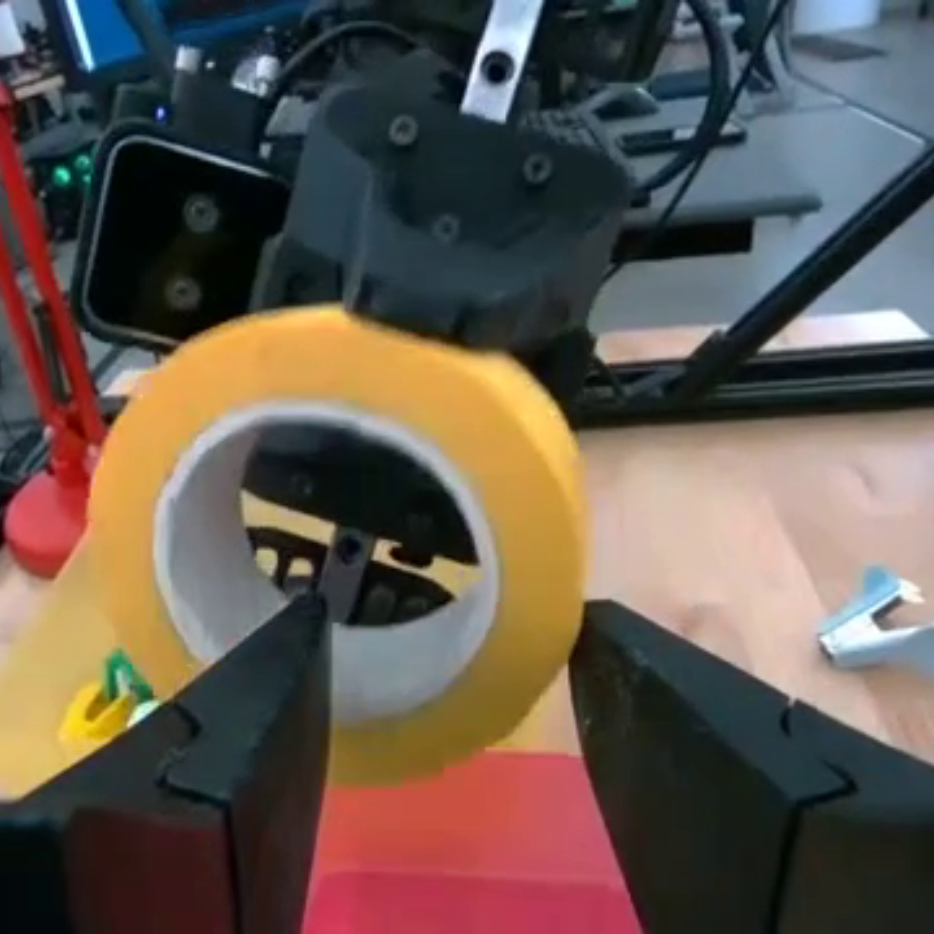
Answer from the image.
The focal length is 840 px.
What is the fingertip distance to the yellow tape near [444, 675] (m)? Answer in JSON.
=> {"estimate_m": 0.008}
